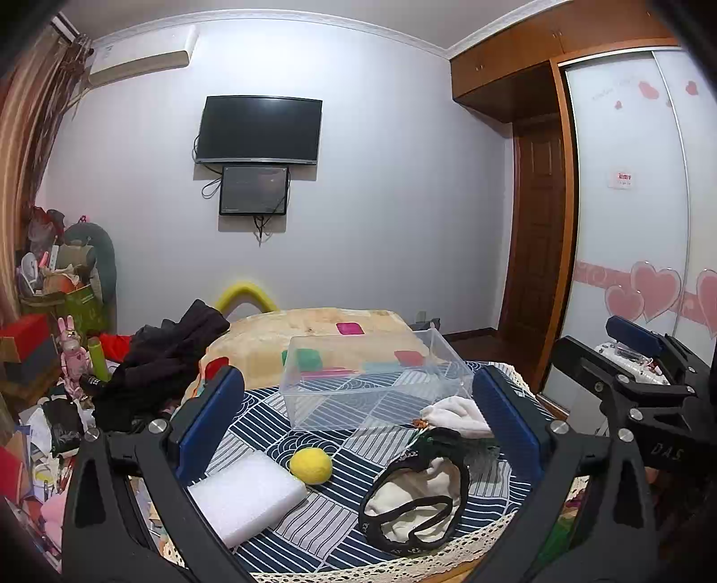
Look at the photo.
The camera sees the surface at (291, 245) at a depth of 1.6 m.
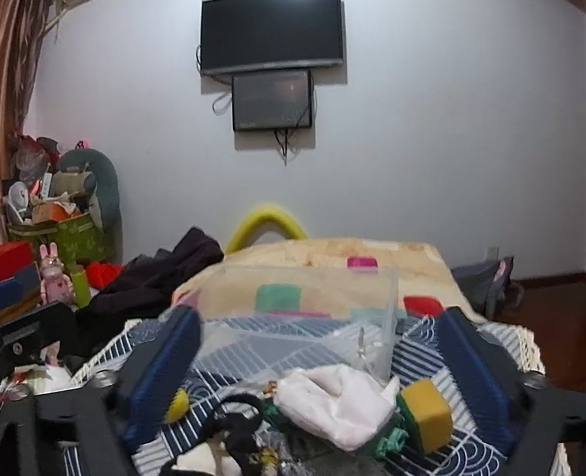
The camera sees the surface at (505, 21) at a depth of 1.3 m.
